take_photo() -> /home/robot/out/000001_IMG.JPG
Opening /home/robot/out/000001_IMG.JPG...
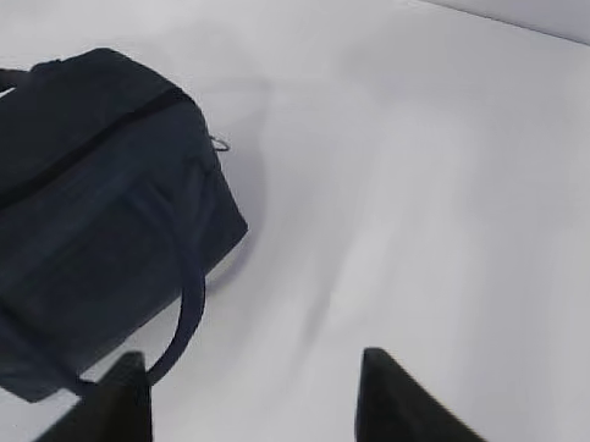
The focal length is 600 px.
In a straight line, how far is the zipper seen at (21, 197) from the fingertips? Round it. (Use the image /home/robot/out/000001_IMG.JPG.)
approx. 27 centimeters
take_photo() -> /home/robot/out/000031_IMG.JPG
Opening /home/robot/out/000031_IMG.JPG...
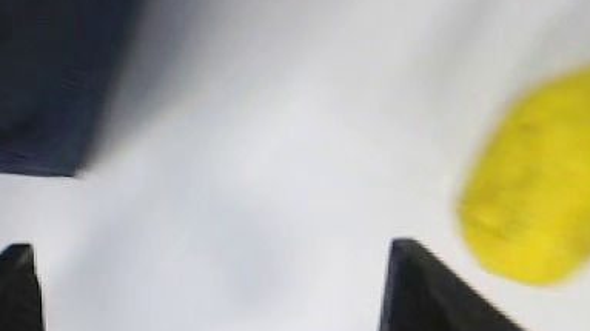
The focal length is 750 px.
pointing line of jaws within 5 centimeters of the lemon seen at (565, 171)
no
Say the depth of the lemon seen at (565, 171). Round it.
approx. 21 centimeters
